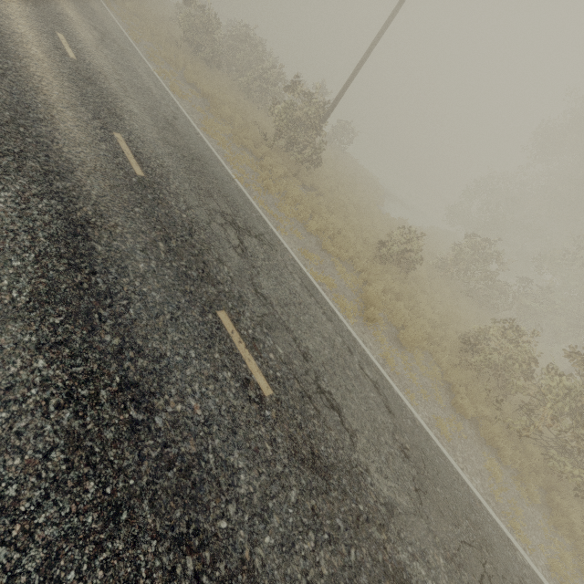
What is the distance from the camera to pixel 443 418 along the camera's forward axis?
755 centimetres

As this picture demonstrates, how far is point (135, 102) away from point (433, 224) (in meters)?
34.6

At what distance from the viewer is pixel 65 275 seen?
4.25m

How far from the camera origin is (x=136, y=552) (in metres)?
2.81

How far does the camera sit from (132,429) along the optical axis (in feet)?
11.3

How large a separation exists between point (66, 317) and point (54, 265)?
0.93m

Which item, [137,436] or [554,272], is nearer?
[137,436]

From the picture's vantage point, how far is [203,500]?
11.0ft

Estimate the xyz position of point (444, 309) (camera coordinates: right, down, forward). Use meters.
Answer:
(6.88, 0.80, 13.15)

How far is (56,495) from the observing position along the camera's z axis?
278cm

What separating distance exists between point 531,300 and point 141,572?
21.5m

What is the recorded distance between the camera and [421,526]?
15.7ft

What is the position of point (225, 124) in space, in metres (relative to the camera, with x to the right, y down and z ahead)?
(-3.18, -8.06, 14.05)

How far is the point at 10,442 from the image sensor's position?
285 centimetres

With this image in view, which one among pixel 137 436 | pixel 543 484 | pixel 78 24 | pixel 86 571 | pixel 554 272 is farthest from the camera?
pixel 554 272

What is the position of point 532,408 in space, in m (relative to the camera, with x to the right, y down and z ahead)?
(7.29, 3.53, 8.85)

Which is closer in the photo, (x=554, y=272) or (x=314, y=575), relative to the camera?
(x=314, y=575)

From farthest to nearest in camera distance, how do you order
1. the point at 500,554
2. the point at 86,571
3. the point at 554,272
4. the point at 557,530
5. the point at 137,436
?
the point at 554,272 → the point at 557,530 → the point at 500,554 → the point at 137,436 → the point at 86,571

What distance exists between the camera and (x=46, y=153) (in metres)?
5.64

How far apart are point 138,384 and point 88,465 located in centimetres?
98

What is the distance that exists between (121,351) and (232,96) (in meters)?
18.8

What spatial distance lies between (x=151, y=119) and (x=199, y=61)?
1365cm
